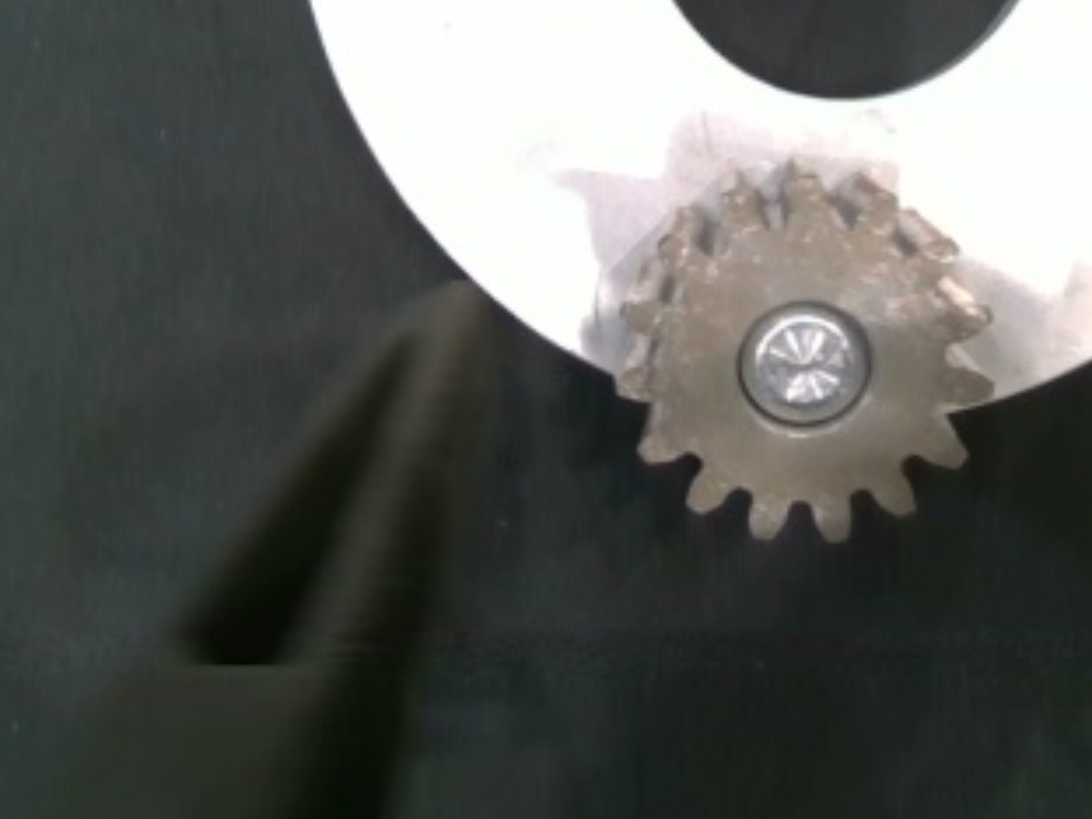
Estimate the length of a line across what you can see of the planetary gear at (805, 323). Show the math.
Physical size ≈ 3.6 cm
Opposite edges: (797, 507), (813, 171)
Apparent size = √((813 − 797)² + (507 − 171)²) = 336 px
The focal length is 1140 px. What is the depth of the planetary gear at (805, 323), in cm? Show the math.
Distance = focal length × physical size / apparent size = 1140 × 3.6 / 336 = 12.2 cm
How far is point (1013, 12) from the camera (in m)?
0.142
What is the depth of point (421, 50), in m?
0.144
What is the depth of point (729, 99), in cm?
14.4
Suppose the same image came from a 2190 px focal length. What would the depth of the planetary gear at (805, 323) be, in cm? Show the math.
Distance = focal length × physical size / apparent size = 2190 × 3.6 / 336 = 23.5 cm
